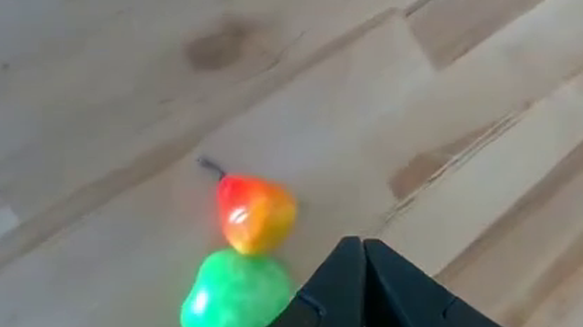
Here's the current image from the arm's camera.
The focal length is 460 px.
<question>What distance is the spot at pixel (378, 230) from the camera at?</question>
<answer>Roughly 22.6 centimeters from the viewpoint.</answer>
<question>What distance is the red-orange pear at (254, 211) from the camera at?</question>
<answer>Roughly 18.3 centimeters from the viewpoint.</answer>
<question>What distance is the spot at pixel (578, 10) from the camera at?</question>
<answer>Roughly 28.8 centimeters from the viewpoint.</answer>
